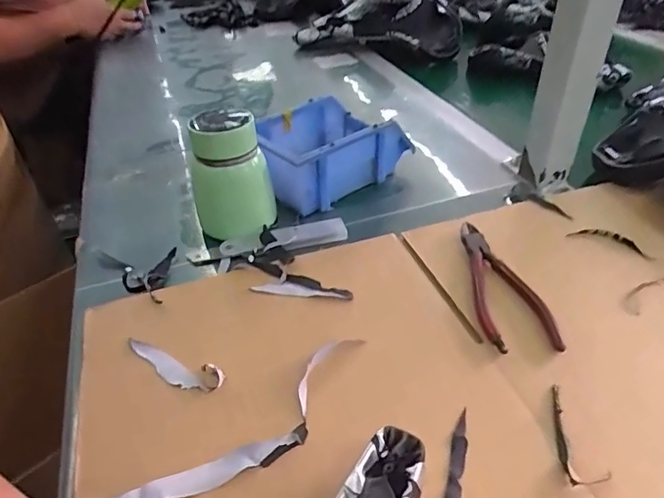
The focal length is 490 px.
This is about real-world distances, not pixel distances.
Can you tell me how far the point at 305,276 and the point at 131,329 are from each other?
0.504ft

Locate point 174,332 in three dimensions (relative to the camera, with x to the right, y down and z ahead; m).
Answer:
(-0.128, 0.068, 0.400)

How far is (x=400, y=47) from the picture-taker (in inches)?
36.63

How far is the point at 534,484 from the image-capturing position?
299 mm

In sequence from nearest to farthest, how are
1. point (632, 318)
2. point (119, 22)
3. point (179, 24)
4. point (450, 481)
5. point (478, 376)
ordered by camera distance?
point (450, 481)
point (478, 376)
point (632, 318)
point (119, 22)
point (179, 24)

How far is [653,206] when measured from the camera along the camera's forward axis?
1.688 ft

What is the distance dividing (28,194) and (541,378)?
86.1cm

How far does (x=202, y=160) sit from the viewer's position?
0.468 meters

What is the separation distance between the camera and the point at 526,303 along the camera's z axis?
1.345 ft

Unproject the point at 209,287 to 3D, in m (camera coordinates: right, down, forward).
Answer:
(-0.109, 0.034, 0.437)

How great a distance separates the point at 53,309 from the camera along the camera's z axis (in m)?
0.721

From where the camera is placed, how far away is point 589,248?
0.468 meters

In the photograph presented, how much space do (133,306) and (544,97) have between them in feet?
1.493

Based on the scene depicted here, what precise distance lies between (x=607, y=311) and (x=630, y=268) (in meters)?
0.070

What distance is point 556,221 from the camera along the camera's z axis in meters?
0.499

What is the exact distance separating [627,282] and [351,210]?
0.280 m

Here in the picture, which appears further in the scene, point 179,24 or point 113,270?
point 179,24

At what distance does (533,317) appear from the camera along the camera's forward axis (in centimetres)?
39.8

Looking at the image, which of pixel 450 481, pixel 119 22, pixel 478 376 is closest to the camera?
pixel 450 481

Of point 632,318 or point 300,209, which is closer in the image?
point 632,318

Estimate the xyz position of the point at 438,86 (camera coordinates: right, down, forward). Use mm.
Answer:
(223, -340, 1032)

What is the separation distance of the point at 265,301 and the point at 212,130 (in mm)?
170

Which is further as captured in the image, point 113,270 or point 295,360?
point 113,270
